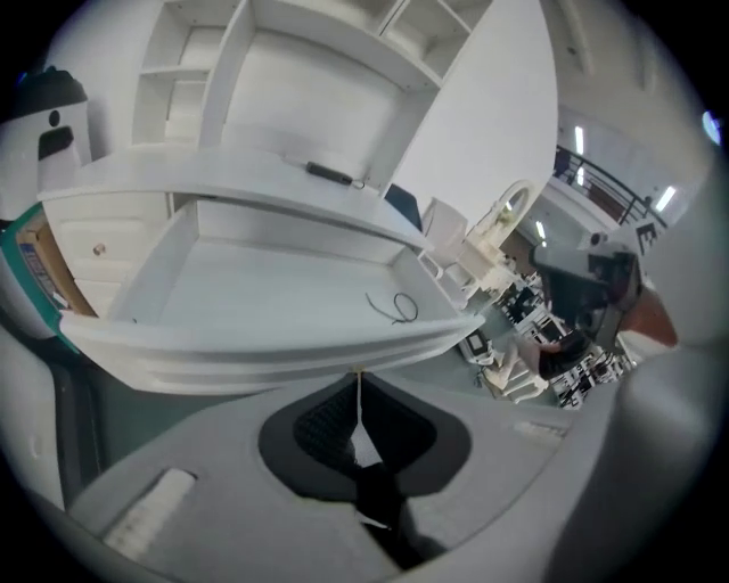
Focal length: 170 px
**Question:** Depth to point x=289, y=260, please. Use centimeters.
**Answer:** 35.9

**Question:** Depth to the drawer near x=251, y=296, please. Use centimeters.
**Answer:** 25.7

**Question:** Depth to point x=473, y=366, please. Use centimeters.
**Answer:** 135.1

